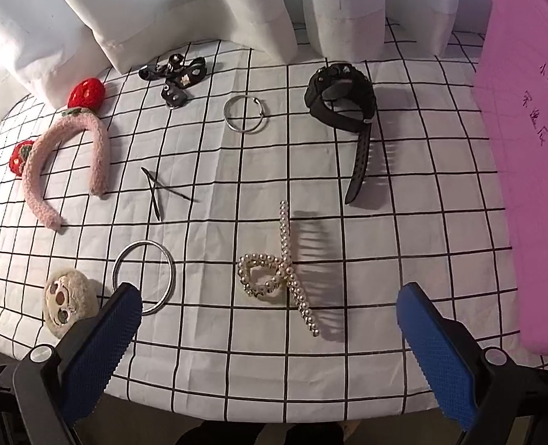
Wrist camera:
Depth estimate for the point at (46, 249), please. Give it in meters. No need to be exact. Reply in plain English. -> From the viewpoint of this photo, the point at (46, 249) is 0.32 meters away.
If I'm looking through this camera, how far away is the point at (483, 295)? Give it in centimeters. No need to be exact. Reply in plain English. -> From where the picture was taken, the point at (483, 295) is about 23 centimeters away.
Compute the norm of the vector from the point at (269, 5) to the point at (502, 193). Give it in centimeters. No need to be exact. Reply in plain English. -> Between the point at (269, 5) and the point at (502, 193), the distance is 29 centimeters.
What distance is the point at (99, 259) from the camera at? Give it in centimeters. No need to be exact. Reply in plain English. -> From the viewpoint of this photo, the point at (99, 259) is 30 centimeters away.
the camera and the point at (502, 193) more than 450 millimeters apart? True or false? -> False.
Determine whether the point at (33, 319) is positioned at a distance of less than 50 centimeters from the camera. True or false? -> True.
